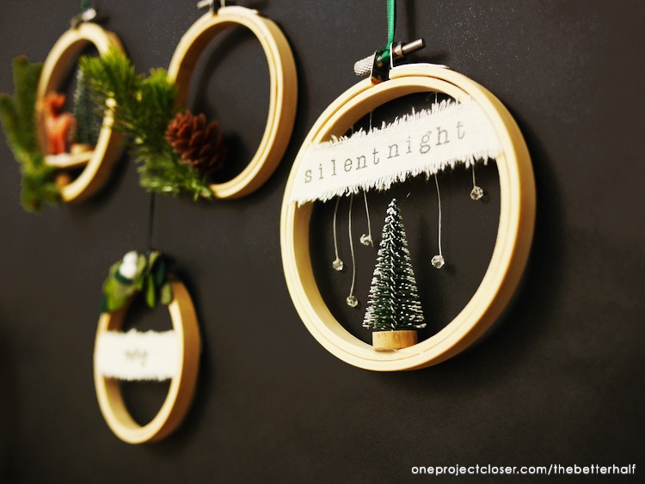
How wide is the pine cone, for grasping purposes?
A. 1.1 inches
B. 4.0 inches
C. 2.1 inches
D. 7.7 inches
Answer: A.
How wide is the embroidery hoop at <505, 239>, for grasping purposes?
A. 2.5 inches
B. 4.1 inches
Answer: B.
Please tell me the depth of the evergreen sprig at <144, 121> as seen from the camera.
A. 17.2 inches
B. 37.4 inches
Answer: A.
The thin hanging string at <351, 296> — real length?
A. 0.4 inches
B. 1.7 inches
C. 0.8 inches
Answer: B.
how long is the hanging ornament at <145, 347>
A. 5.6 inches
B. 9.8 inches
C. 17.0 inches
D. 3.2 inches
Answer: D.
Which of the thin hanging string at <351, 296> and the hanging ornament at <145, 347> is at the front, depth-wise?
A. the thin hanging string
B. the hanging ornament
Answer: A.
